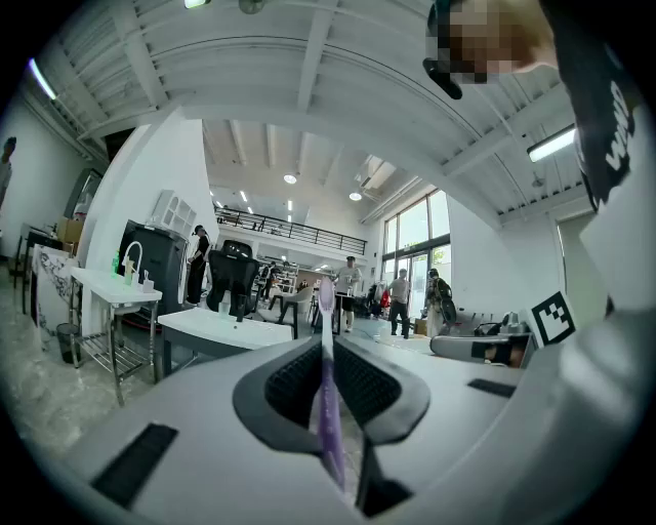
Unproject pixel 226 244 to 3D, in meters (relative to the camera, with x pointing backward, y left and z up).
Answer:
(-1.338, 0.980, 0.166)

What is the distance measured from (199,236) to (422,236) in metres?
5.956

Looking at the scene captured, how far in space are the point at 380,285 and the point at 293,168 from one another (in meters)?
6.284

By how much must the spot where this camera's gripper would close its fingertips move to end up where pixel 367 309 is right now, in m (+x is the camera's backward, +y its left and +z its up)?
(-5.376, -1.479, -1.709)

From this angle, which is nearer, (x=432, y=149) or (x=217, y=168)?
(x=432, y=149)

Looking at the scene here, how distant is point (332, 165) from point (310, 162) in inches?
39.82

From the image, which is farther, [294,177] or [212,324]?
[294,177]

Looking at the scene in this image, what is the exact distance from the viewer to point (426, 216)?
14.747 feet

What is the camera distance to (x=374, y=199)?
623.6 centimetres

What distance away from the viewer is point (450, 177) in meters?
1.578

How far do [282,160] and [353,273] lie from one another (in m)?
5.941

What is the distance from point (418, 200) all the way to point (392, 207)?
3.679 ft

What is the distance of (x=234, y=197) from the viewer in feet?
20.462

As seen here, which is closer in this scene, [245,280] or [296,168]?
[245,280]

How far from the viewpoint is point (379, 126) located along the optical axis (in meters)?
1.333

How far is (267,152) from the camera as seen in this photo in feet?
17.809

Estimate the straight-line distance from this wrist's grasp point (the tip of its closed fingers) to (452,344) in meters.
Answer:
0.160

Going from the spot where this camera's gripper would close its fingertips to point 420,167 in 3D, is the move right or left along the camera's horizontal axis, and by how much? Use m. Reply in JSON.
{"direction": "right", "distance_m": 1.109}

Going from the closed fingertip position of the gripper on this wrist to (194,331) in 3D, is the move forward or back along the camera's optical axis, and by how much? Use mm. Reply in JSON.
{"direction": "forward", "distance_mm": 447}

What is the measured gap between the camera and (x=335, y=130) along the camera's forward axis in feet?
4.245

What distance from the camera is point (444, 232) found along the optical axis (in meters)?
3.753

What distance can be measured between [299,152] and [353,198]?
2.906 m

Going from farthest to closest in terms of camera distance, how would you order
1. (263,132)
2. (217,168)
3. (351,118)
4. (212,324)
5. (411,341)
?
(217,168), (263,132), (351,118), (411,341), (212,324)

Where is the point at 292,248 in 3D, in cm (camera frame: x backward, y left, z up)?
(-648.0, 147.8, 55.7)

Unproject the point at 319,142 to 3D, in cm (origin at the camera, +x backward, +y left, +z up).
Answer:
(-473.7, 28.6, 430.7)

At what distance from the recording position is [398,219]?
5.972 m

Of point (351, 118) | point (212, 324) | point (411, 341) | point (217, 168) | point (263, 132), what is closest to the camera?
point (212, 324)
